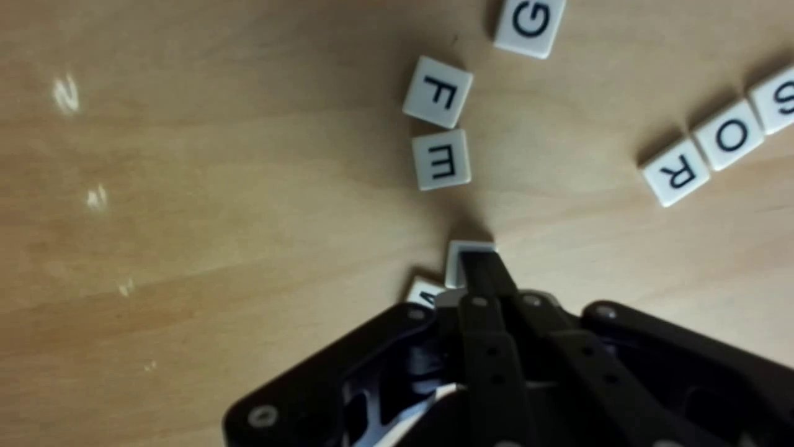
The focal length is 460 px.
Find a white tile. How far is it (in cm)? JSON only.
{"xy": [439, 87], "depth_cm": 14.7}
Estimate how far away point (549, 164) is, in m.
0.163
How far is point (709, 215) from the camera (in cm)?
17.2
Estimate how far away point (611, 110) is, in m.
0.157
